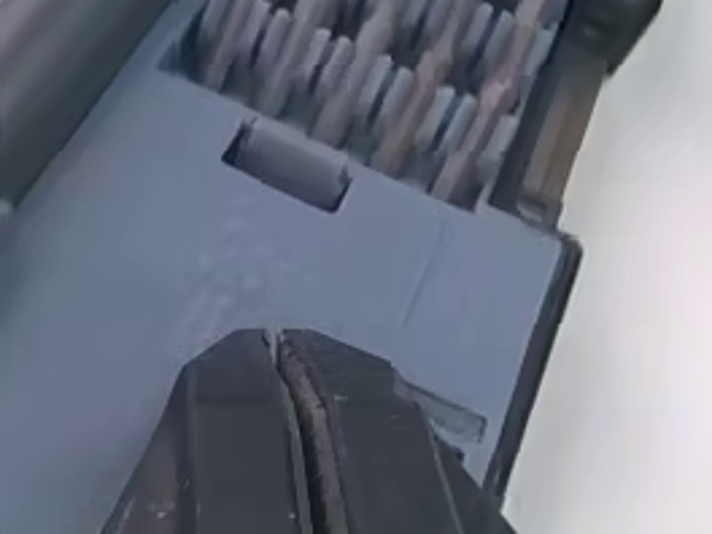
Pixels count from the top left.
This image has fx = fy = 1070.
The image puts the dark driver handle at (44, 36) at a depth of 11 centimetres.
The image puts pixel (400, 249) at a depth of 12 centimetres.
The image puts pixel (594, 141) at a depth of 16 centimetres.
The image puts pixel (338, 209) at a depth of 12 centimetres.
The image puts pixel (214, 103) at a depth of 12 centimetres.
The image puts pixel (289, 505) at a depth of 7 centimetres.
Of pixel (214, 101) and pixel (691, 211), the one in front from the camera's view is pixel (214, 101).
